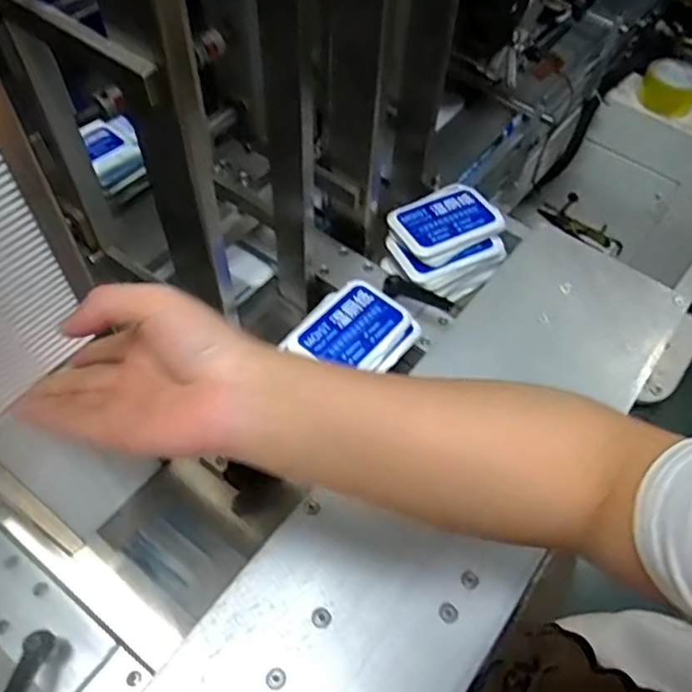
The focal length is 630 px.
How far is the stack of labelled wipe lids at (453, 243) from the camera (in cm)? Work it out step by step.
Opposite edges: (385, 243), (504, 243)
Physical size ≈ 12.8 cm
Size in the image = 504 - 385 = 119 px
Depth = focal length · physical size / size in the image = 630 · 12.8 / 119 = 67.8 cm
